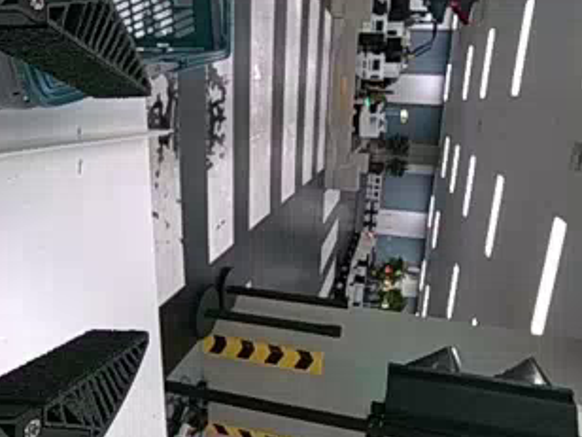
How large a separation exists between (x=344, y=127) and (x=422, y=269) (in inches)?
258.37

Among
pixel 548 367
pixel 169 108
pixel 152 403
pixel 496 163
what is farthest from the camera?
pixel 496 163

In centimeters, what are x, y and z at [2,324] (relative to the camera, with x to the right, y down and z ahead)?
(-28.3, 10.4, 40.9)

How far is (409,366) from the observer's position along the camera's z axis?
1.718 metres

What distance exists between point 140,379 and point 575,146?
412.7 centimetres

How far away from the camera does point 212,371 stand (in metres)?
2.724

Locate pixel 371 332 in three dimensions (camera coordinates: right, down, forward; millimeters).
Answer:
(564, 796, 2867)

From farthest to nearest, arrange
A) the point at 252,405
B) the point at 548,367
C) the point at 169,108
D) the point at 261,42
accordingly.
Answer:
the point at 261,42, the point at 548,367, the point at 169,108, the point at 252,405

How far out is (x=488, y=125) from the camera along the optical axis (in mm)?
7202

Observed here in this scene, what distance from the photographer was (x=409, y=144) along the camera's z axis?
11709 mm

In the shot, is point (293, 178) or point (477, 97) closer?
point (293, 178)

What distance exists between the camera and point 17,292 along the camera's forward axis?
1.387 ft

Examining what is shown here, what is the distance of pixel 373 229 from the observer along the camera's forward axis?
487.79 inches

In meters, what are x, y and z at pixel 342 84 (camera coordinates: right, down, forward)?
(0.894, -2.304, 6.975)

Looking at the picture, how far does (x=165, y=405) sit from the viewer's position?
7.429ft

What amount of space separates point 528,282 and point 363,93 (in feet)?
19.696

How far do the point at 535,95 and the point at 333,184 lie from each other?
10.349 feet

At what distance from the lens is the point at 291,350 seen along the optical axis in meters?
2.552

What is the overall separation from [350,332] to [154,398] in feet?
7.567

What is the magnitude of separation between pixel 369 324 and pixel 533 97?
12.551 feet

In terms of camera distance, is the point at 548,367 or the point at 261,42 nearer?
the point at 548,367

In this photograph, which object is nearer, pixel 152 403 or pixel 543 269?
pixel 152 403

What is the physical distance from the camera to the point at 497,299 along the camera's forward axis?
5.445 metres
